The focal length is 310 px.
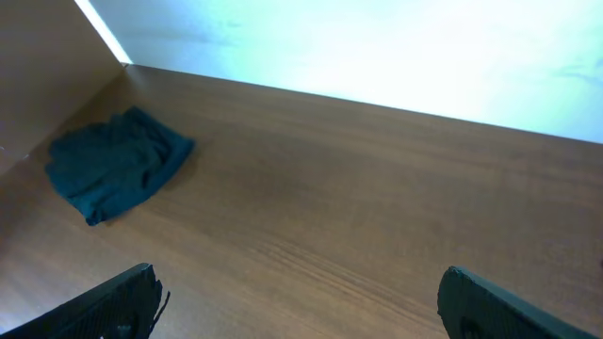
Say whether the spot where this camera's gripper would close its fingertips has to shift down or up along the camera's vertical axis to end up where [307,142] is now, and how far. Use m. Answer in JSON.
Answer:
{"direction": "up", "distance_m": 0.092}

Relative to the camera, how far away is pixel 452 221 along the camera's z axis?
1.684ft

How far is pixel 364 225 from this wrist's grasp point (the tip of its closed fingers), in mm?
462

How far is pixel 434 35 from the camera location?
1.749ft

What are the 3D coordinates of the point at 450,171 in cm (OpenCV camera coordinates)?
(28.5, 0.6, 57.0)

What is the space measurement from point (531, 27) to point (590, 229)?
1.058 feet

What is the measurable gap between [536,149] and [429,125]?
0.19 metres

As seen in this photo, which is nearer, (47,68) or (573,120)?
(573,120)

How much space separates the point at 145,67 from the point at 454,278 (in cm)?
113.8

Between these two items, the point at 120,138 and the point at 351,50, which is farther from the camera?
the point at 120,138

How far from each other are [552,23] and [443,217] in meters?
0.33

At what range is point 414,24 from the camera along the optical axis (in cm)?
53.2

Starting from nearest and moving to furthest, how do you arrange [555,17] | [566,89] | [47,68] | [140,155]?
[555,17] < [566,89] < [140,155] < [47,68]

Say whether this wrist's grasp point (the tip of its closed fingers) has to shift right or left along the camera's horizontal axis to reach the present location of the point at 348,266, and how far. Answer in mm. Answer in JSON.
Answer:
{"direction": "right", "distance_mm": 81}

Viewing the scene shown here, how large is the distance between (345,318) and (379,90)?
469 mm

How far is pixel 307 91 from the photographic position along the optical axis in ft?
2.55

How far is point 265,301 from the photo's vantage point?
1.608 ft

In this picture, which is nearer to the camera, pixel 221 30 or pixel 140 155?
pixel 140 155

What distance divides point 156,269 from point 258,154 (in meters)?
0.30

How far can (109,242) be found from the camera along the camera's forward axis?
0.61 meters

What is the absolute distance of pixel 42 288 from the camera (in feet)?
1.90

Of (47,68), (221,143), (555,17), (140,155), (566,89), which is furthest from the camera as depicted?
(47,68)

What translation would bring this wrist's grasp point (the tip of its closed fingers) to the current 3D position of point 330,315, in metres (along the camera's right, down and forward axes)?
(0.048, 0.188, 0.366)

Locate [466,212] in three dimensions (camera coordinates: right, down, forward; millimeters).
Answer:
(286, 74, 518)

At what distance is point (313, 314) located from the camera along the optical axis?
466 millimetres

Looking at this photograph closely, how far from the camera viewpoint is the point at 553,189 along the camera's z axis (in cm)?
51.3

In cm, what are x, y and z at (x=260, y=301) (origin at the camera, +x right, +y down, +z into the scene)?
(-6.2, 21.5, 49.2)
